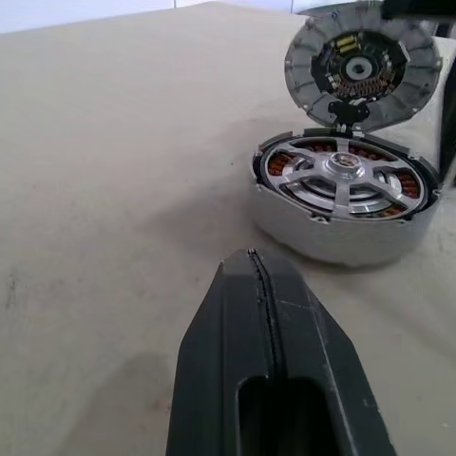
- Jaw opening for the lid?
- 75 mm.
